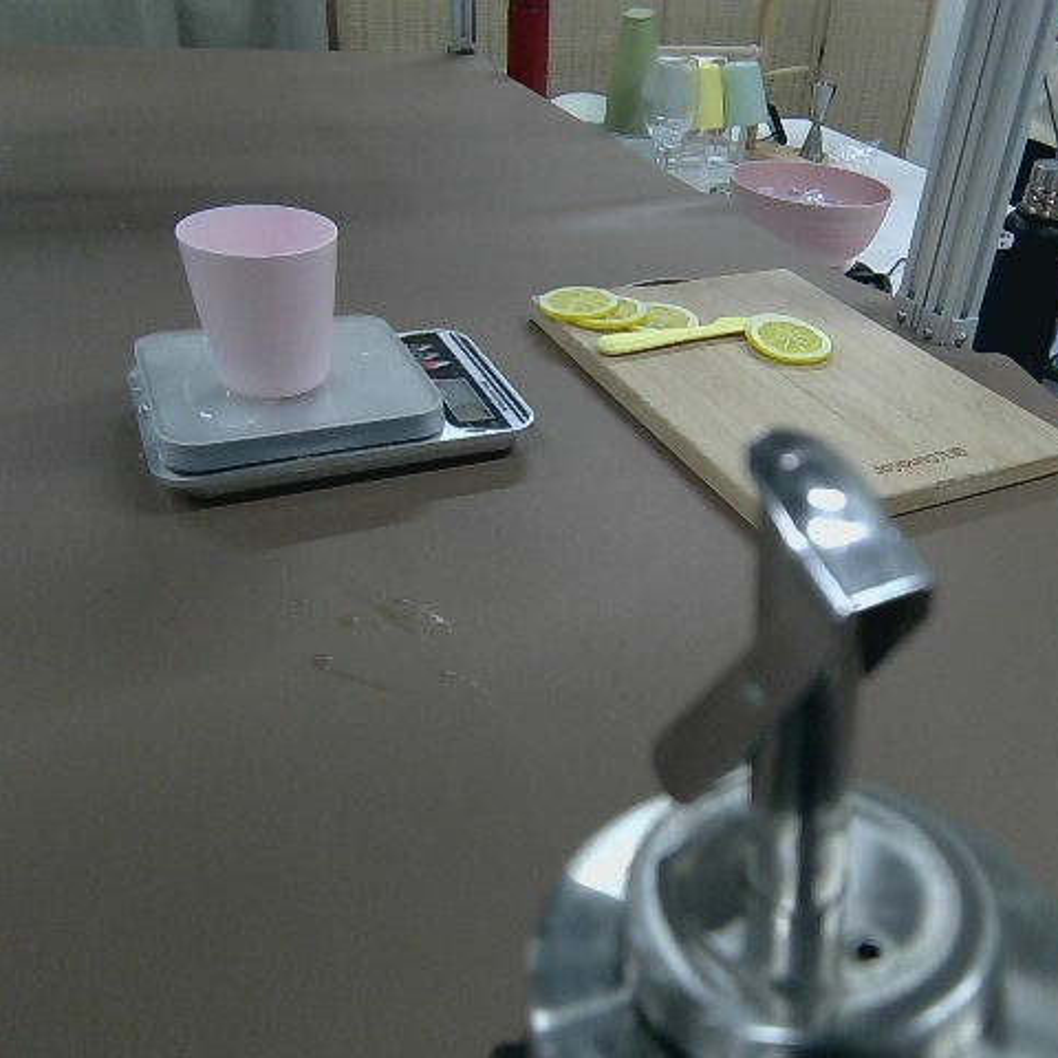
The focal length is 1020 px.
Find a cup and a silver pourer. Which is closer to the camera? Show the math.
Cup: at (258, 263), depth: about 48.5 cm
Silver pourer: at (783, 909), depth: about 14.6 cm
Depths: 14.6 < 48.5
Closer to the camera: silver pourer
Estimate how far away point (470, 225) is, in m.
0.935
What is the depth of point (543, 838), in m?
0.368
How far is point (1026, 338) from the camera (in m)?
0.862
